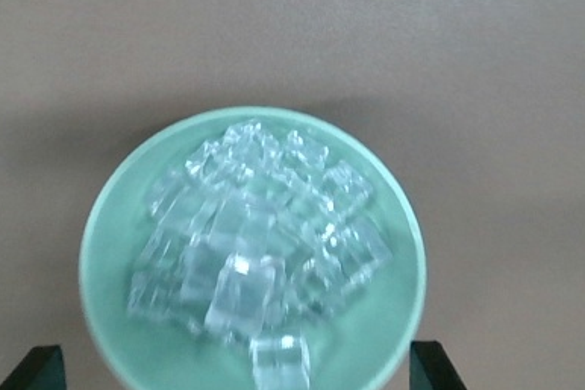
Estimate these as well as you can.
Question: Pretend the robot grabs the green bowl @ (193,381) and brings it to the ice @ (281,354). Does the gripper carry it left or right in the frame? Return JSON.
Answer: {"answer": "right"}

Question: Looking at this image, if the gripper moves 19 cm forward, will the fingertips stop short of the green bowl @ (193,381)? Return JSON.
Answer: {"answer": false}

